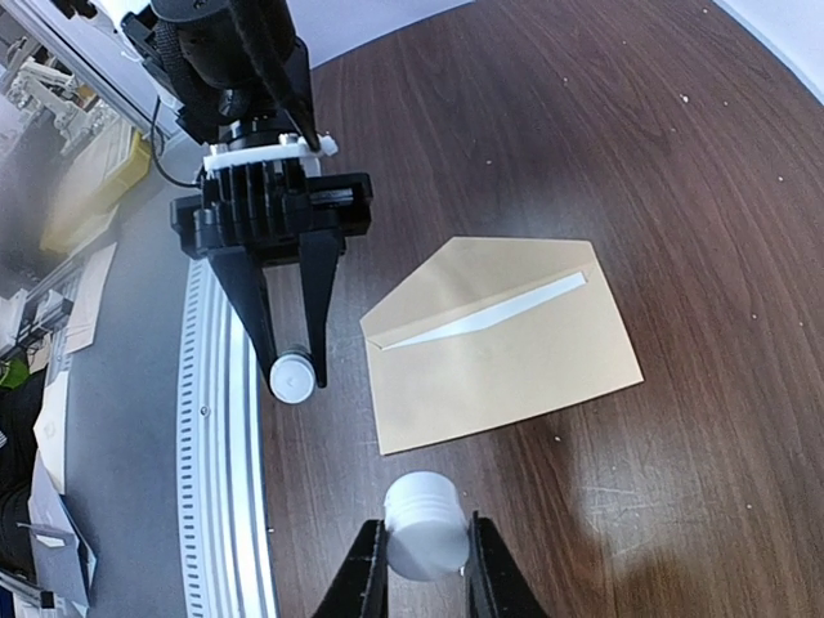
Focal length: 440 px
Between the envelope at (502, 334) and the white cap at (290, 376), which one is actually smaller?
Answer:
the white cap
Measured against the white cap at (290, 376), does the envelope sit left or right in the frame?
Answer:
right
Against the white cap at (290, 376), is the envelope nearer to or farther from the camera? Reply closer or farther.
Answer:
farther
